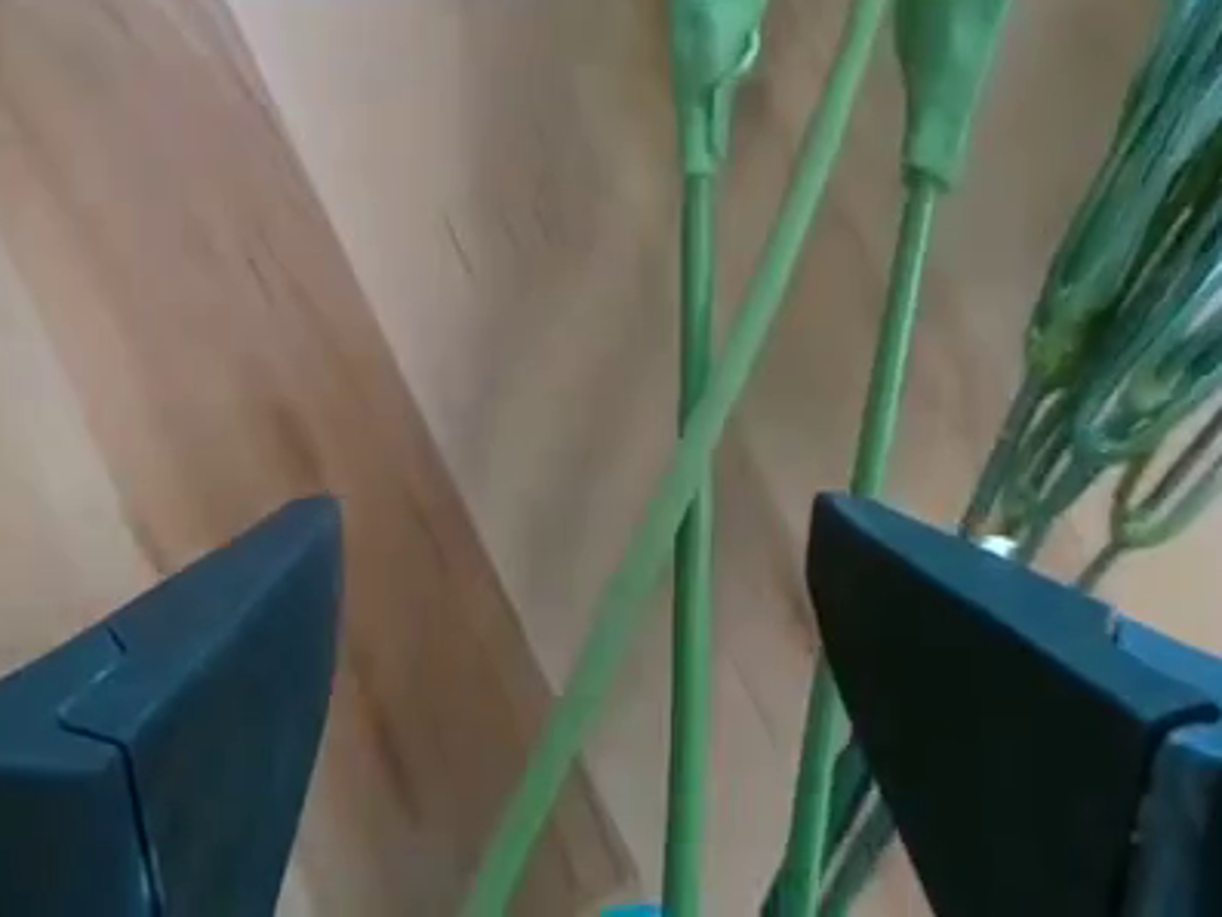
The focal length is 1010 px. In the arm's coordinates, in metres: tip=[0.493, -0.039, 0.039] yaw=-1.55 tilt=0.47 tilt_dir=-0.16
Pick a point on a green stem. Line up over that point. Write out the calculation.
Green stem: pixel (623, 598)
Going straight down, the gripper lands at: (539, 518)
Gap right in the image ≈ 0.014 m
Gap up in the image ≈ -0.012 m
Image right, in the arm's axes = (cos(yaw), sin(yaw)) = (cos(-1.55), sin(-1.55)) = (0.021, -1.000)
Image up, in the arm's axes = (-sin(yaw), cos(yaw)) = (1.000, 0.021)
Move = gap right * image right + gap up * image up = 0.014 * (0.021, -1.000) + (-0.012) * (1.000, 0.021) = (-0.012, -0.014) m
Target = tip + move = (0.493, -0.039) + (-0.012, -0.014) = (0.481, -0.053) m
Length of the move = sqrt((-0.012)^2 + (-0.014)^2) = 0.018 m
Lined up already (within 0.02 m)? 0.018 < 0.02, so yes
